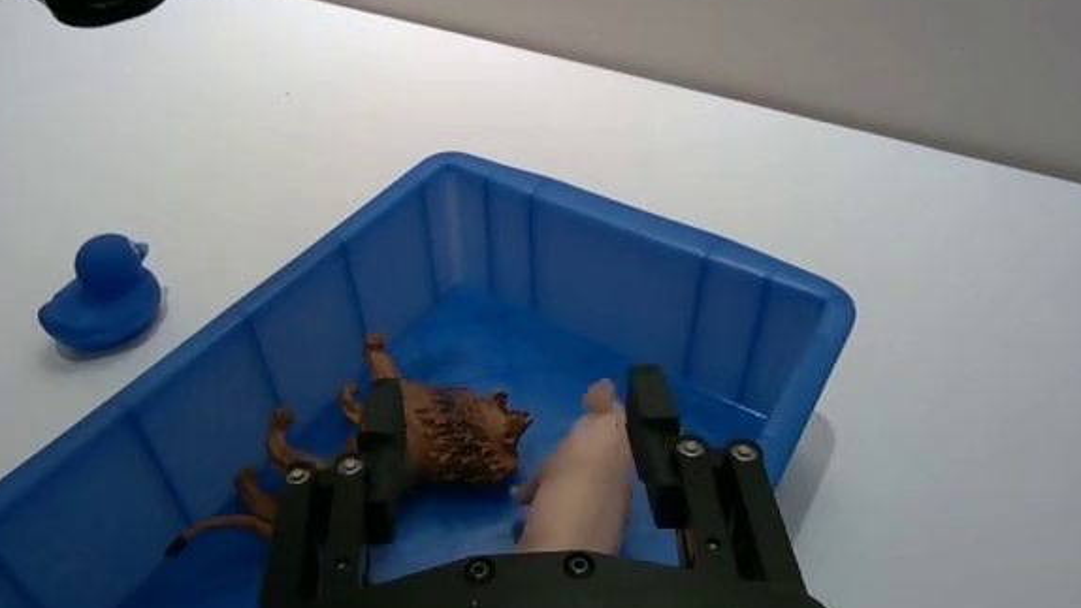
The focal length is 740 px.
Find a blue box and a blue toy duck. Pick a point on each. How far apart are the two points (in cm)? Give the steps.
Blue box: at (520, 283), depth ≈ 33.7 cm
Blue toy duck: at (110, 305), depth ≈ 33.8 cm
Gap in the image plane ≈ 18.8 cm
Depth gap = 33.8 - 33.7 = 0.1 cm
Total distance = √(gap in the image plane² + depth gap²) = √(18.8² + 0.1²) = 18.8 cm
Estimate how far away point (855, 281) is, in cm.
35.6
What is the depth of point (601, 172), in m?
0.44
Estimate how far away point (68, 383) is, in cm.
33.2
